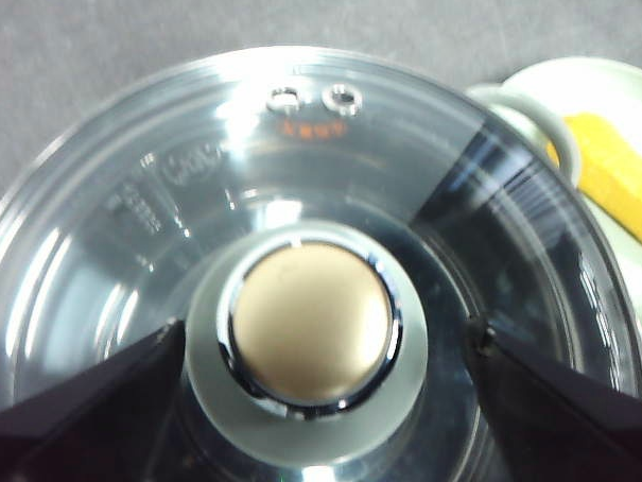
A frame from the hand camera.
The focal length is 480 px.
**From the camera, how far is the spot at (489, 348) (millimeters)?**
119 millimeters

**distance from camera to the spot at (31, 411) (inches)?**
3 inches

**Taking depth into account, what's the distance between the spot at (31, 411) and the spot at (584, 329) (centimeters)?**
19 centimeters

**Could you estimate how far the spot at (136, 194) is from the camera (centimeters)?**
21 centimeters

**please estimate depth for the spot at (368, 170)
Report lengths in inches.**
9 inches

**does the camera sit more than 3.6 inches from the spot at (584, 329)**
Yes

